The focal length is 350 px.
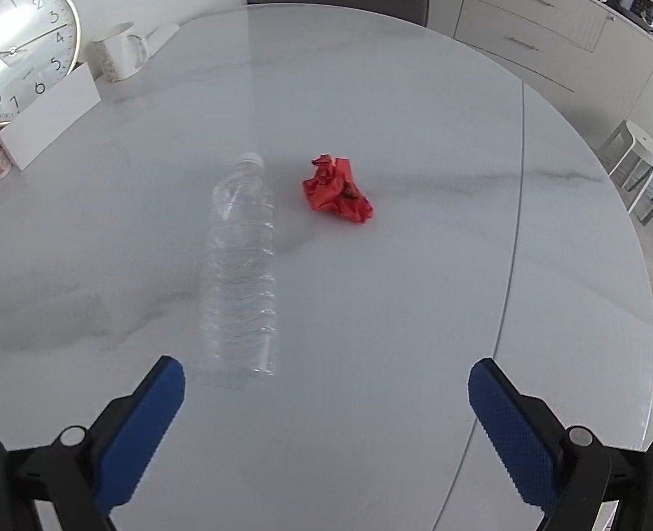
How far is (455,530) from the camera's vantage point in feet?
0.663

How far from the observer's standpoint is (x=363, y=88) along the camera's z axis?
0.491m

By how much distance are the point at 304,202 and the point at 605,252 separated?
0.390 m

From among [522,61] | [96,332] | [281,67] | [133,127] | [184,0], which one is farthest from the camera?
[522,61]

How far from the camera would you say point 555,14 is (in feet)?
3.979

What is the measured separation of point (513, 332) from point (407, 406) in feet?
0.418

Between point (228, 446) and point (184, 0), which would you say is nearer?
point (228, 446)

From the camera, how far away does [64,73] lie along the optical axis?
407 mm

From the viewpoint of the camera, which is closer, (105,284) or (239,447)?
(239,447)

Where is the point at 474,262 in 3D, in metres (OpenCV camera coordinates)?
(0.149, -0.003, 0.332)

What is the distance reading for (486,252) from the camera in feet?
1.111

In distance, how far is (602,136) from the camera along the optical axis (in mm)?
1583

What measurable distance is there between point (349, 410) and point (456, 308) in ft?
0.440

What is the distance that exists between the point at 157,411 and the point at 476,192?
15.57 inches

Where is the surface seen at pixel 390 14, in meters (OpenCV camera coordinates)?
(0.160, -0.632, 0.710)

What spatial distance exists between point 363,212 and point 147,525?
0.341 meters

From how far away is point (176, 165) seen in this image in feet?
1.263

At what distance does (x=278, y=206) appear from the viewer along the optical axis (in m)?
0.356

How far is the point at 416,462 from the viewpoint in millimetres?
234

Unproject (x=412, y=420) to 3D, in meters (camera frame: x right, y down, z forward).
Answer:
(0.068, 0.122, 0.251)

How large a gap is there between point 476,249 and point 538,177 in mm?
187

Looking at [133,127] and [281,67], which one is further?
[281,67]

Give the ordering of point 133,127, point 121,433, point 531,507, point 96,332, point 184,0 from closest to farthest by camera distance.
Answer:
point 121,433, point 531,507, point 96,332, point 133,127, point 184,0
